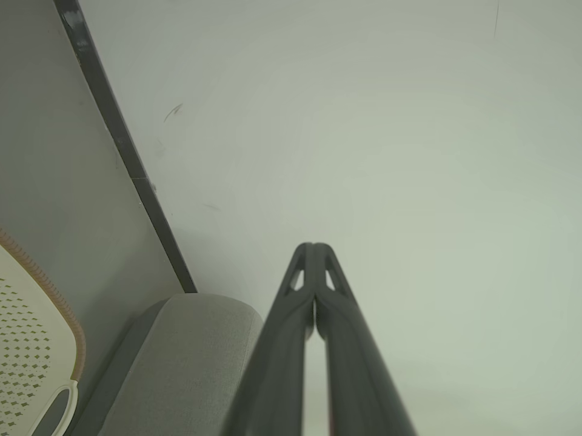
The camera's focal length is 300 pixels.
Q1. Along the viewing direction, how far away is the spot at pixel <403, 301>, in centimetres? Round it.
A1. 101

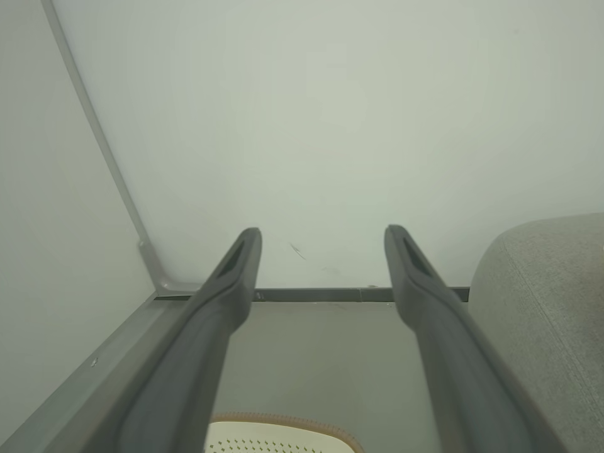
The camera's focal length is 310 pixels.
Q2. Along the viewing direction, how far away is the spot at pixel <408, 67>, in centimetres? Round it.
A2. 65

